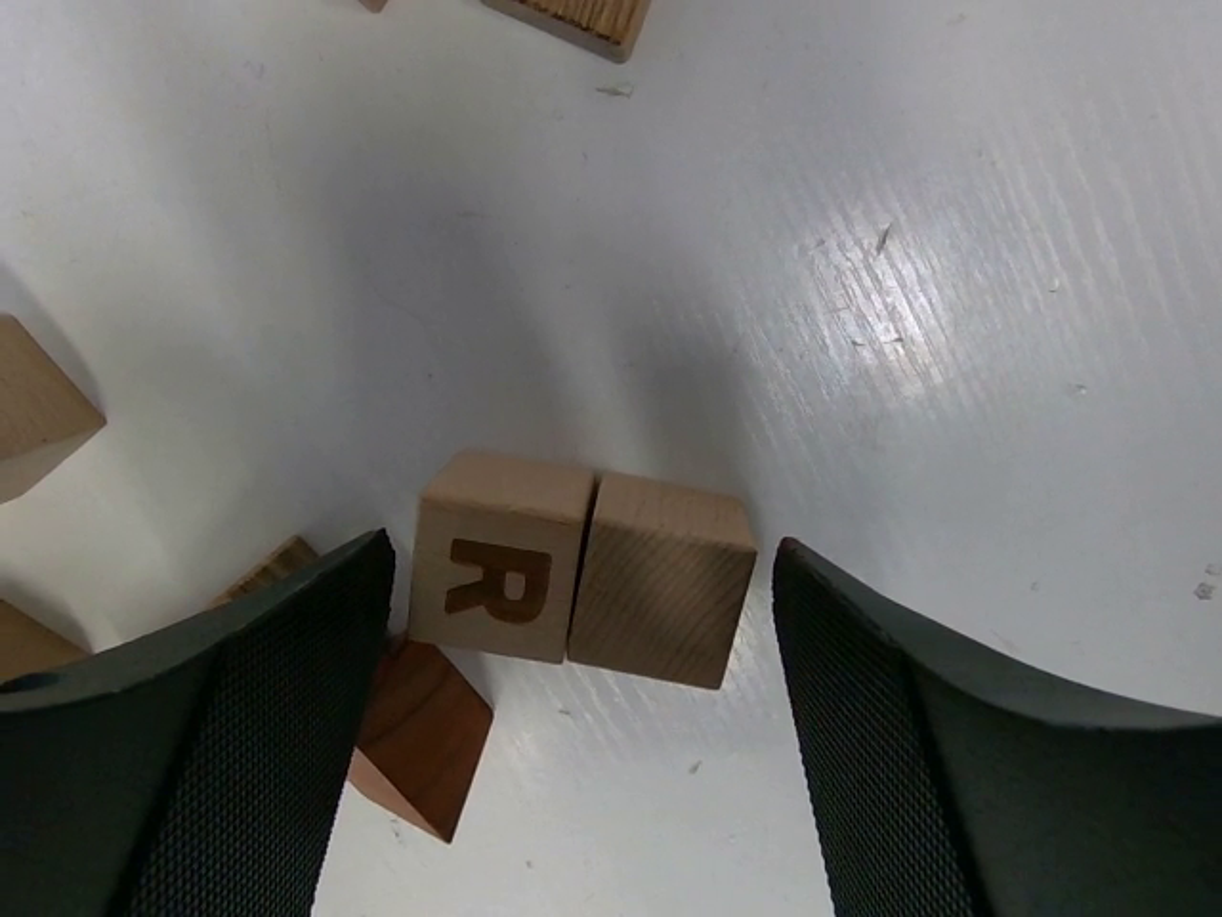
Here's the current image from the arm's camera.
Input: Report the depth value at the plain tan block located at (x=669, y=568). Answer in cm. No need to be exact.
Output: 13cm
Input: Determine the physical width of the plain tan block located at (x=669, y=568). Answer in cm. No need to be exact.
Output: 3cm
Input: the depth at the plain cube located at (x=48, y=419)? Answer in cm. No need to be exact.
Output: 15cm
